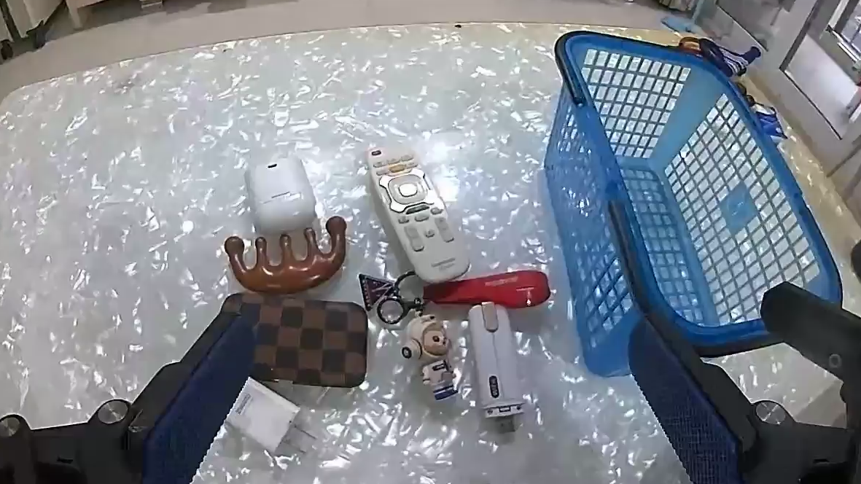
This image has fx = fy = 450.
[request] Suppose the image is a map with north at the top. Is the white ZUNKO charger at (492, 336) north of the white remote at (419, 218)?
[reply] no
[request] What sign is the blue basket at (658, 146)'s horizontal offset from centre if leftward counts as positive, positive or negative?
[reply] negative
[request] From the point of view of a person staring straight into this camera, is the blue basket at (658, 146) toward their right or left?
[reply] left
